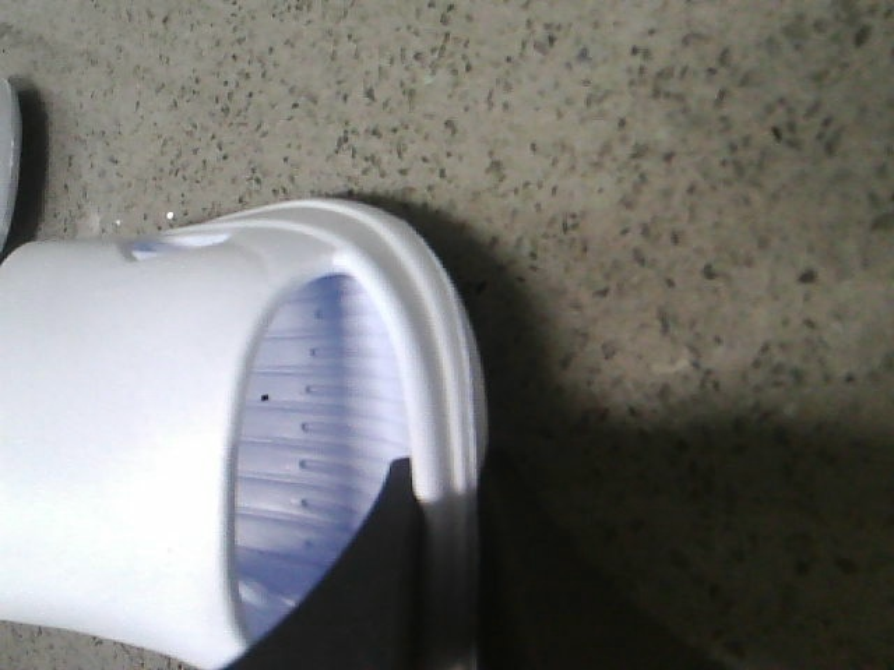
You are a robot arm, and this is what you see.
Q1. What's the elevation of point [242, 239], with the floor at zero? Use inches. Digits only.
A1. 1.2

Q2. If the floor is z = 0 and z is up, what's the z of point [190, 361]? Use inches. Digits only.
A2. 1.7

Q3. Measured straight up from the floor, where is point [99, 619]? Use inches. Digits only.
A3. 1.9

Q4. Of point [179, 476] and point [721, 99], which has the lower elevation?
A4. point [721, 99]

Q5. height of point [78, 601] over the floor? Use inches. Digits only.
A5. 2.0

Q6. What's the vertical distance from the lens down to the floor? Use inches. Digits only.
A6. 4.3

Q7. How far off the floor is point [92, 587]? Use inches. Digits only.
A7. 2.0

